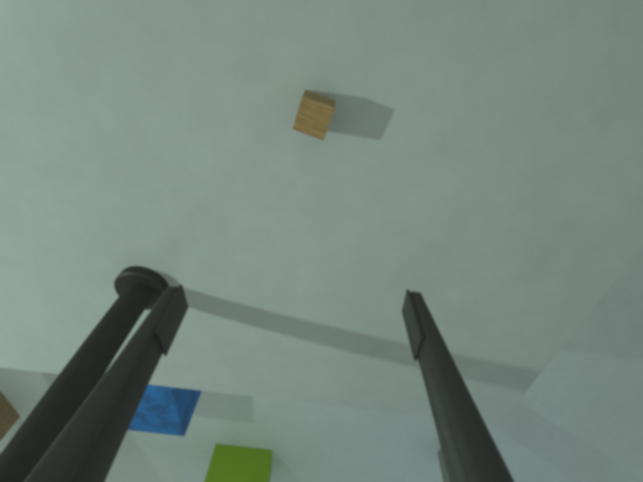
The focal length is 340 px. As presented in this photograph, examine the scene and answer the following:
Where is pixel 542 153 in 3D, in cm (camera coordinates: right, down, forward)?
(28.1, -11.2, 42.8)

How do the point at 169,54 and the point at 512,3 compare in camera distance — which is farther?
the point at 169,54

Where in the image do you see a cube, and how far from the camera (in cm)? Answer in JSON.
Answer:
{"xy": [313, 114], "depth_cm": 38.1}

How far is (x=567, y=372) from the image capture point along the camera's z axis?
6.442 ft

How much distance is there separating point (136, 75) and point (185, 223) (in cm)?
20.9

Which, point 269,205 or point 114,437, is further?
point 269,205

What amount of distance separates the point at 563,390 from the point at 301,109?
250.0 centimetres

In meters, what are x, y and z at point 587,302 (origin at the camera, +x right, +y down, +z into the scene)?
(0.447, 0.104, 0.564)

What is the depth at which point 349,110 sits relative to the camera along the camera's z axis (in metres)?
0.413

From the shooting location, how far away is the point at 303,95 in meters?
0.374

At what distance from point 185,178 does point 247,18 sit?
22.1cm

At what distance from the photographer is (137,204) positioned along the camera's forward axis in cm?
50.7

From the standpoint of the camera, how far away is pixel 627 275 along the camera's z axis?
5.079 feet

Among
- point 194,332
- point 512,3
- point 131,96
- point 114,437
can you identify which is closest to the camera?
point 114,437

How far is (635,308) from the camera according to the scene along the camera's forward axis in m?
1.658

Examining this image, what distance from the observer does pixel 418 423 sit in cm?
238.0

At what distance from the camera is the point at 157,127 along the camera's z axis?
1.438 ft

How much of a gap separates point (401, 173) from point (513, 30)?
190 mm
